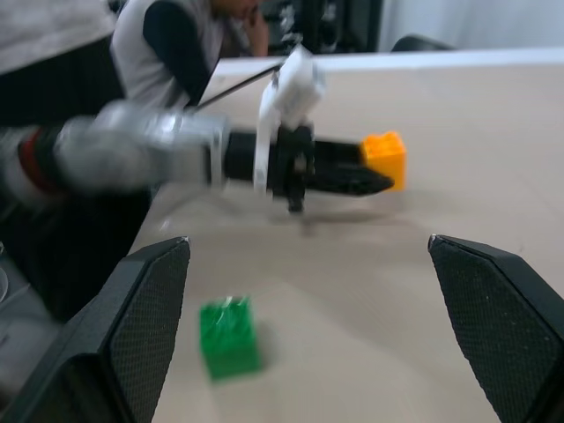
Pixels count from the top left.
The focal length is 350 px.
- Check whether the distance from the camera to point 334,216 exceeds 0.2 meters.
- Yes
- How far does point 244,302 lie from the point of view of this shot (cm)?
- 19.4 centimeters
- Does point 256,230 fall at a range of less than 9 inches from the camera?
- No
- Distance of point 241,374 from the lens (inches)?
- 8.0 inches
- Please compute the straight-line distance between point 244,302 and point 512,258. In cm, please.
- 14.3 centimeters
